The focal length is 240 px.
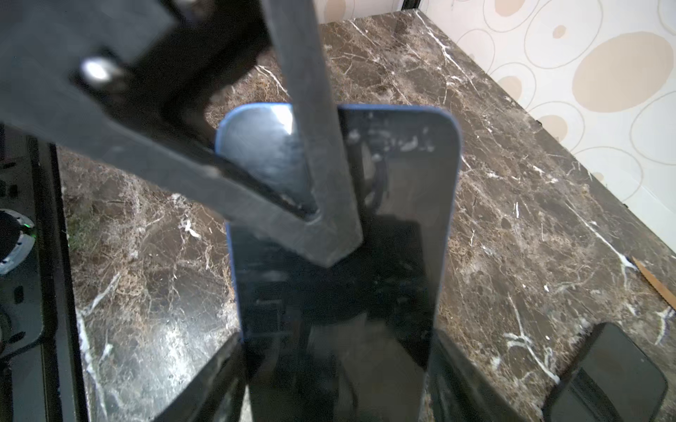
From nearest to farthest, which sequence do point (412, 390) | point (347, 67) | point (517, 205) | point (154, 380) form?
point (412, 390), point (154, 380), point (517, 205), point (347, 67)

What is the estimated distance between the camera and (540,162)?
15.58 inches

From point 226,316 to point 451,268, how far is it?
0.26 m

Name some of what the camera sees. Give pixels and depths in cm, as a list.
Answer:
- blue phone (343, 310): 8.4 cm

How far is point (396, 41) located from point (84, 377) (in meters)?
0.64

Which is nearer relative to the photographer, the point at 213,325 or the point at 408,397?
the point at 408,397

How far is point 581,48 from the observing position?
39.3cm

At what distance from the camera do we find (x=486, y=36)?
0.50 m

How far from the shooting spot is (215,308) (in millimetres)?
235

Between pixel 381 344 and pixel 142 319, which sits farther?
pixel 142 319

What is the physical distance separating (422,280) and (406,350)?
2.8cm

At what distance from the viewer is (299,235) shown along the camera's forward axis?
0.217 feet

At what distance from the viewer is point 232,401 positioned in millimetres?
81

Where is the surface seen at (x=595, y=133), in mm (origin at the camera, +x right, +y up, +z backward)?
(450, 125, -412)

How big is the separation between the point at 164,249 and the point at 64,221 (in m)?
0.11

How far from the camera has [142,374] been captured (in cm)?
20.5

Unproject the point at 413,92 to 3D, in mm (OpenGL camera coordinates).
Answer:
(136, 197, -426)

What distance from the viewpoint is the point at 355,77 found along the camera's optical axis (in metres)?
0.42
